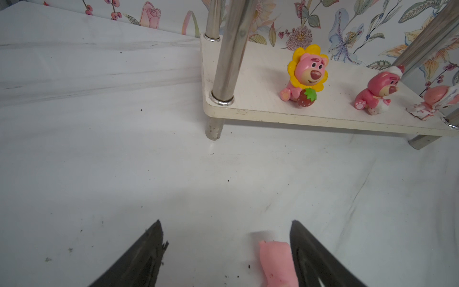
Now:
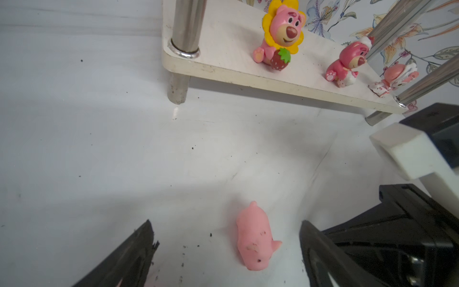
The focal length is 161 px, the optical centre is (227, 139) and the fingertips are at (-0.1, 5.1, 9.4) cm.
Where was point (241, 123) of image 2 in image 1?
[271, 155]
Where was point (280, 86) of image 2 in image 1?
[307, 120]
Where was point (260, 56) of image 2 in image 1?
[287, 96]
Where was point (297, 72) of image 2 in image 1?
[323, 105]
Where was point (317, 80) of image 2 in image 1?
[346, 110]
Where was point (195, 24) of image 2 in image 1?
[231, 80]
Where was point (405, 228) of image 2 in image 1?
out of view
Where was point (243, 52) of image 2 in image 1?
[271, 93]
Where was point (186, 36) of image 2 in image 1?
[224, 90]
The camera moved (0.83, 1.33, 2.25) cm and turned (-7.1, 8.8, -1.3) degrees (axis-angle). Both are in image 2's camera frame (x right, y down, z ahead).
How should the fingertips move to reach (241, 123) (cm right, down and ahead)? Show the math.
Match in image 1: (271, 155)
Lens distortion: small, but non-square pixels can throw off triangulation
Depth by eye ≈ 23.1 cm
Right of the camera ≈ 2.1 cm
Down from the camera ≈ -2.1 cm
Offset = (right, down, depth) - fingertips = (2.1, -2.1, 23.1) - (-0.1, 5.1, 9.4) = (2.2, -7.2, 13.7) cm
Would the fingertips close on that exact spot? no
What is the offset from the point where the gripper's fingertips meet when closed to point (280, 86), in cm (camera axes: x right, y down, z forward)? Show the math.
Match in image 1: (307, 120)
Lens distortion: small, but non-square pixels can throw off triangulation
Depth by eye ≈ 20.3 cm
Right of the camera ≈ 6.7 cm
Down from the camera ≈ -6.2 cm
Offset = (right, down, depth) - fingertips = (6.7, -6.2, 20.3) - (-0.1, 5.1, 9.4) = (6.8, -11.3, 10.9) cm
Would the fingertips close on that exact spot? no
